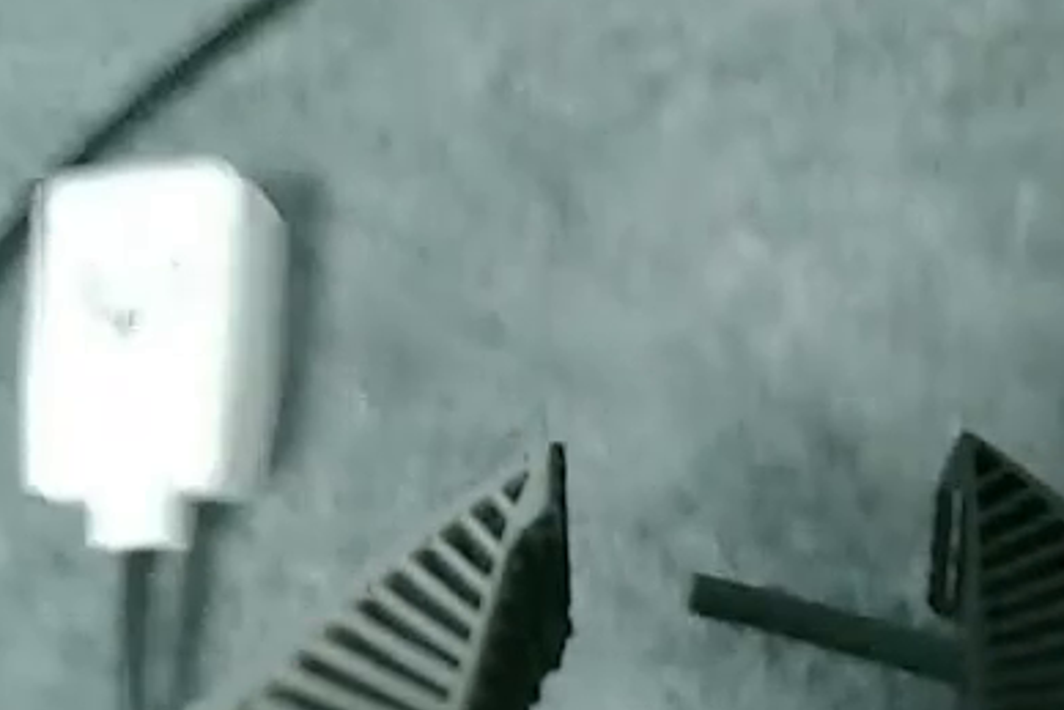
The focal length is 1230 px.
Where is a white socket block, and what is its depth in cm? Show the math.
Location: (154, 349)
Edge pixels: (144, 545), (161, 162)
Apparent size = sqrt((161 - 144)^2 + (545 - 162)^2) = 383 px
Actual size: about 5.6 cm
Distance = focal length * actual size / apparent size = 1230 * 5.6 / 383 = 18.0 cm
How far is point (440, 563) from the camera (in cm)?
10.6
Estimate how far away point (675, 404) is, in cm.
18.8
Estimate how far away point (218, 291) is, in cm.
18.0
